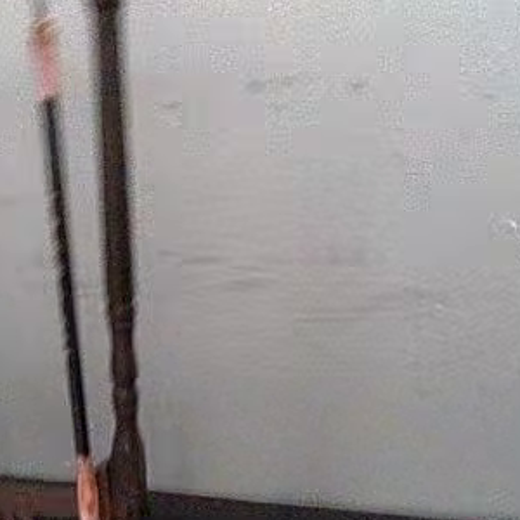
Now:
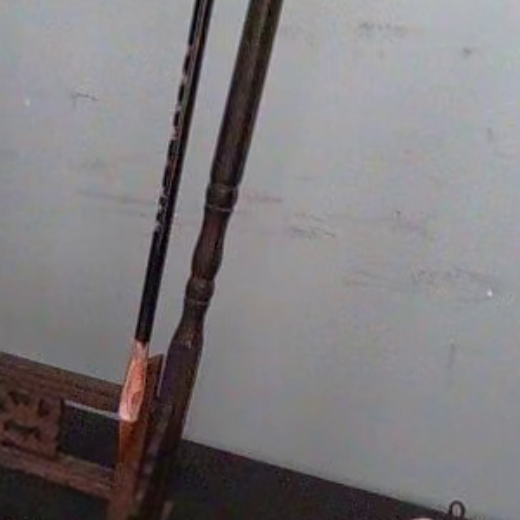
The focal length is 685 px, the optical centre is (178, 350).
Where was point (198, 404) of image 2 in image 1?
[190, 460]
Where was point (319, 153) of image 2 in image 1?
[242, 208]
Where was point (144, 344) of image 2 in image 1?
[86, 457]
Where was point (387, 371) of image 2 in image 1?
[359, 397]
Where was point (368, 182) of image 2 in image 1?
[295, 226]
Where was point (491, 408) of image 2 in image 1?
[468, 412]
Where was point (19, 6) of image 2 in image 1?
out of view
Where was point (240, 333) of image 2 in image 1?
[211, 388]
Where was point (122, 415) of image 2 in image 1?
out of view
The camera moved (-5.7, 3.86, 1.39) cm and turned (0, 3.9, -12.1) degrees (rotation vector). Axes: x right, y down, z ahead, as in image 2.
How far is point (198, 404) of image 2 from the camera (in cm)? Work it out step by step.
Same point in image 1: (190, 460)
Lens distortion: small
Without the rotation = (190, 460) rotated by (0, -3.9, 12.1) degrees = (120, 455)
Shift in x = 120 - 198 = -78 px
Pixels from centre = 120 - 178 = -58 px
Depth = (focal length * move right - pixels from centre * move ahead) / shift = (685 * (-5.7) - (-58) * 1.39) / (-78) = (-3904.5 - (-80.62)) / (-78) = -3823.88 / (-78) = 49.0 cm
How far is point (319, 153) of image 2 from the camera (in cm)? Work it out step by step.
Same point in image 1: (242, 208)
Lens distortion: small
Without the rotation = (242, 208) rotated by (0, -3.9, 12.1) degrees = (224, 220)
Shift in x = 224 - 319 = -95 px
Pixels from centre = 224 - 178 = 46 px
Depth = (focal length * move right - pixels from centre * move ahead) / shift = (685 * (-5.7) - 46 * 1.39) / (-95) = (-3904.5 - 63.94) / (-95) = -3968.44 / (-95) = 41.8 cm
